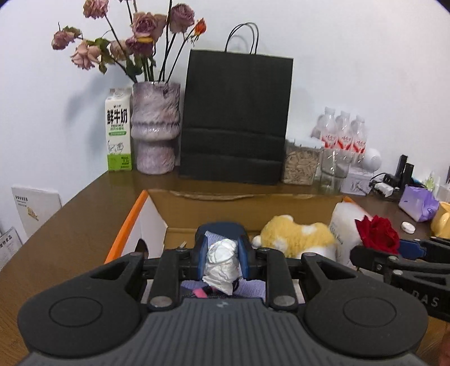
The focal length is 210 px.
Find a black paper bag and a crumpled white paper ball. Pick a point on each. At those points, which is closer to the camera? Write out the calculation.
Black paper bag: pixel (234, 118), depth: about 49.1 cm
Crumpled white paper ball: pixel (222, 260), depth: about 12.4 cm
Compare the depths: 12.4 < 49.1
Closer: crumpled white paper ball
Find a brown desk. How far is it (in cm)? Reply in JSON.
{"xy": [78, 225], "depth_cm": 30.5}
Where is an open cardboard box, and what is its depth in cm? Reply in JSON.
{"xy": [132, 222], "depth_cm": 22.0}
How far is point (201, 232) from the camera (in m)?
0.290
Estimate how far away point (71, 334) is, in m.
0.034
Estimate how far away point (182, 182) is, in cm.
51.8
